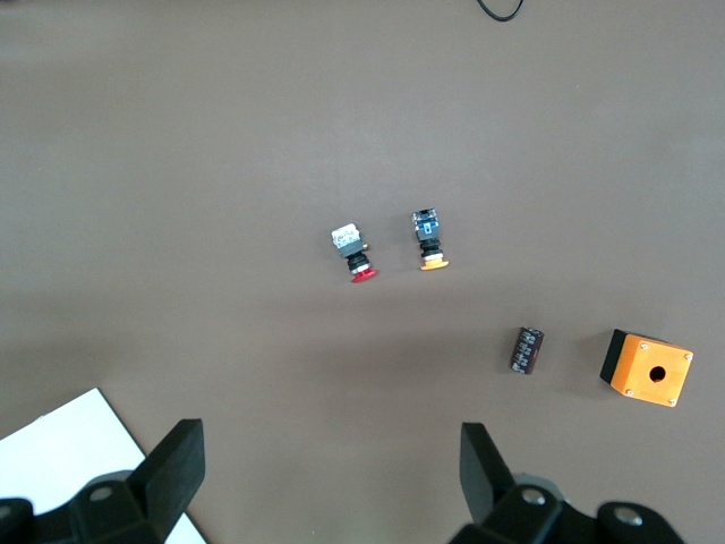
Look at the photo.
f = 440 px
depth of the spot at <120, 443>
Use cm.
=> about 64.8 cm
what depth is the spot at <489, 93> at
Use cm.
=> about 59.5 cm
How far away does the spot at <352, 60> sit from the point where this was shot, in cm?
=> about 59.6 cm
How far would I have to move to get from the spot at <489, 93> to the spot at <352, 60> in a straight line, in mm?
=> about 192 mm
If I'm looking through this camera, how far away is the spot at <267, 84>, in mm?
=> about 605 mm
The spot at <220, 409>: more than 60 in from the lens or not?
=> no
